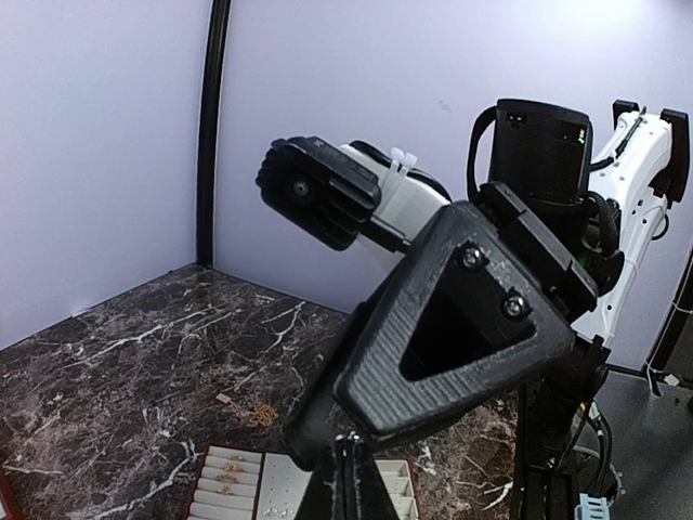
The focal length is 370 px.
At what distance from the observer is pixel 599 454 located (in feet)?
1.172

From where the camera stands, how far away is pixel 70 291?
552 mm

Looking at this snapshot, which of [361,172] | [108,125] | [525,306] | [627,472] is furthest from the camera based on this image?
[108,125]

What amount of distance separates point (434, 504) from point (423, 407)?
1.066ft

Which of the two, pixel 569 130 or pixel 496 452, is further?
pixel 496 452

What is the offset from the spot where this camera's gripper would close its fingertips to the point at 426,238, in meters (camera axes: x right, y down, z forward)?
(0.025, -0.061, 0.019)

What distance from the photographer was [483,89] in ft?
1.769

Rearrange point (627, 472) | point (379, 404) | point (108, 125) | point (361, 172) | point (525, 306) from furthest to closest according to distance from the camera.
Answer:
1. point (108, 125)
2. point (627, 472)
3. point (361, 172)
4. point (525, 306)
5. point (379, 404)

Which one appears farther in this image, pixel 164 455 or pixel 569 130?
pixel 164 455

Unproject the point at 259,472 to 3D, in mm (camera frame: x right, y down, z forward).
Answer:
(-75, 203, 313)

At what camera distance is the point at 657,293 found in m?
0.499

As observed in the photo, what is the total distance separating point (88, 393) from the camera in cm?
38.5

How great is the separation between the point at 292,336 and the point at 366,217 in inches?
18.27

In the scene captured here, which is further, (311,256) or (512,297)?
(311,256)

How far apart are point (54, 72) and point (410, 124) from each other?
1.999 ft

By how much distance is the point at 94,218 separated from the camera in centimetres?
57.5

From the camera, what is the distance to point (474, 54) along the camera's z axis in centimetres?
52.6

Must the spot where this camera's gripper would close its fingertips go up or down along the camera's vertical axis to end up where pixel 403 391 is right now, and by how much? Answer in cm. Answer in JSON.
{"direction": "up", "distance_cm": 2.4}

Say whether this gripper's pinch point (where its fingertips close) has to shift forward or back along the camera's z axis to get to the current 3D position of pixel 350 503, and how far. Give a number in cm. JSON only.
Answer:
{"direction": "back", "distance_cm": 2.7}

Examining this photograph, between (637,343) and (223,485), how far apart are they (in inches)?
28.38

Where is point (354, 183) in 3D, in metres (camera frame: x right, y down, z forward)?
(0.007, -0.032, 0.148)

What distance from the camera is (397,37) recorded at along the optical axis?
569mm

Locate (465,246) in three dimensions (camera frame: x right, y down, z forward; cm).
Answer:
(4.0, -0.5, 11.3)

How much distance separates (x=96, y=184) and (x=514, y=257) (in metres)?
0.678

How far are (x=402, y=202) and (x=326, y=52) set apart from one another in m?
0.601

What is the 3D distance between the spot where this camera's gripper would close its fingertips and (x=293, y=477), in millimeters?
271

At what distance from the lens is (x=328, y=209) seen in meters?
0.159
